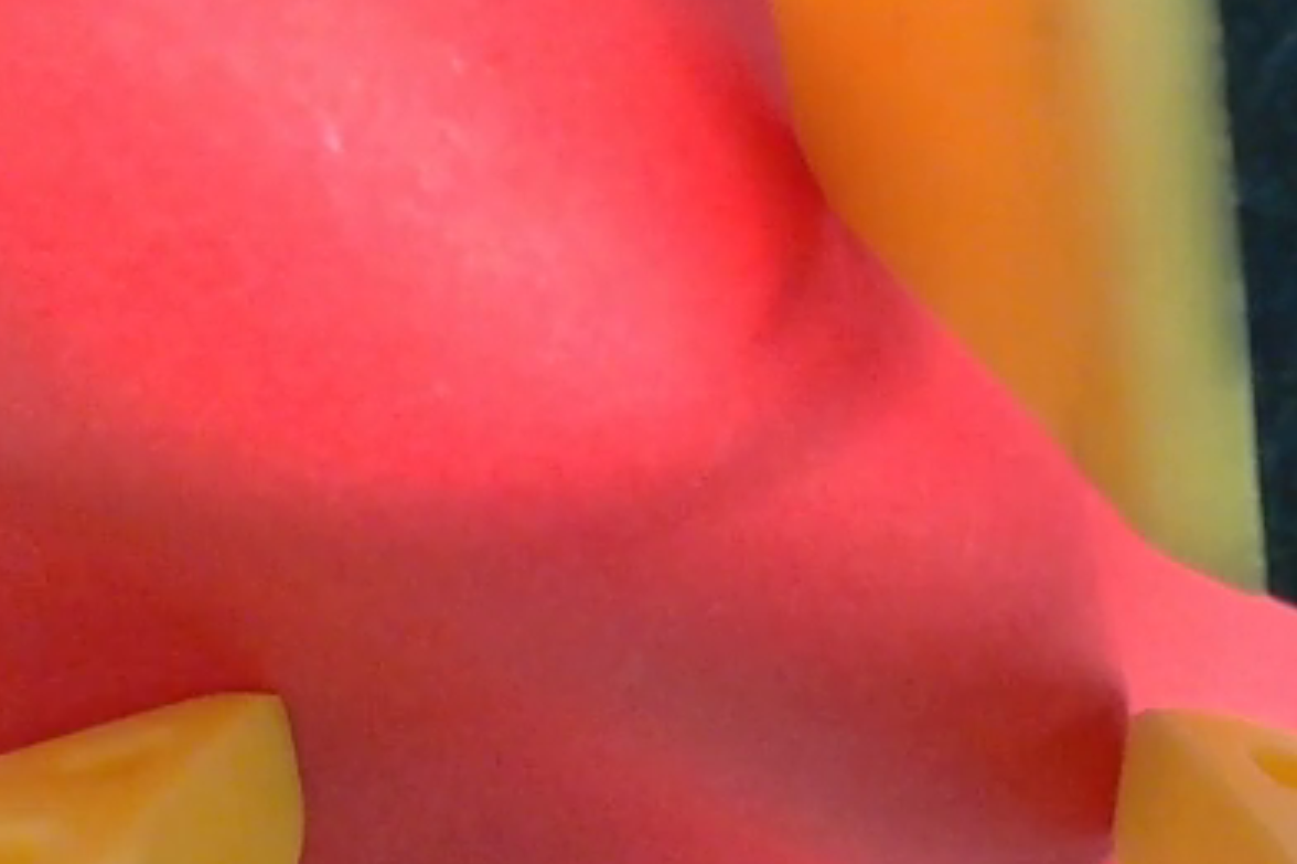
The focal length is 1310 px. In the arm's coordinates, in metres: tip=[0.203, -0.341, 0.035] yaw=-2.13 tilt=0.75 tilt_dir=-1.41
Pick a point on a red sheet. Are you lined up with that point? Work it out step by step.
Red sheet: pixel (253, 246)
Going straight down, the gripper lands at: (628, 723)
Error right in the picture ≈ -0.028 m
Error up in the picture ≈ 0.038 m
Picture right, in the arm's axes = (cos(yaw), sin(yaw)) = (cos(-2.13), sin(-2.13)) = (-0.531, -0.848)
Picture up, in the arm's axes = (-sin(yaw), cos(yaw)) = (0.848, -0.531)
Move = error right × picture right + error up × picture up = -0.028 × (-0.531, -0.848) + 0.038 × (0.848, -0.531) = (0.047, 0.004) m
New position = tip + move = (0.203, -0.341) + (0.047, 0.004) = (0.250, -0.337) m
Distance to move = √(0.047² + 0.004²) = 0.047 m
Lined up (within 0.02 m)? 0.047 ≥ 0.02, so no
